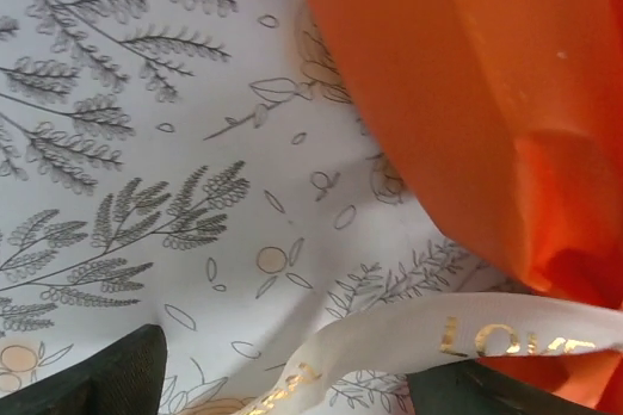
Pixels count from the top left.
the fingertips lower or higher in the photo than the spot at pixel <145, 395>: higher
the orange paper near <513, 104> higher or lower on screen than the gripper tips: higher
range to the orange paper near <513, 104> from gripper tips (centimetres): 9.4
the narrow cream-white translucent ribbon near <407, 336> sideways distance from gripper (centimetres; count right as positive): +3.1
